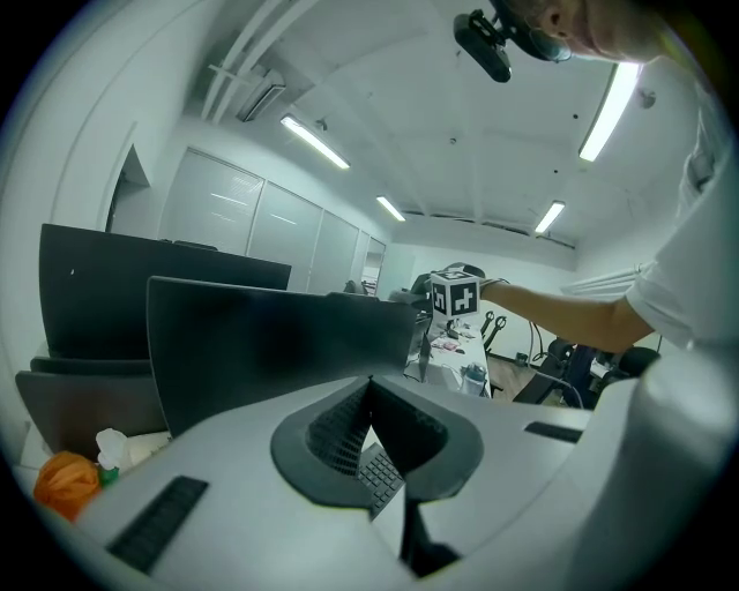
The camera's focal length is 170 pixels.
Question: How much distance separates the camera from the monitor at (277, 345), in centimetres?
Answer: 19.8 centimetres

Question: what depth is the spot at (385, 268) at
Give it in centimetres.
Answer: 527.6 centimetres

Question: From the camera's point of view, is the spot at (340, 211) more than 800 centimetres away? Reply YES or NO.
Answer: NO

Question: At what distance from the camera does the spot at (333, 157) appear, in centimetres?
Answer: 206.7 centimetres

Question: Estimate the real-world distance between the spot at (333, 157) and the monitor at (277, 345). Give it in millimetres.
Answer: 2734 millimetres

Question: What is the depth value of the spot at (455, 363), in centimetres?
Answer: 118.6 centimetres

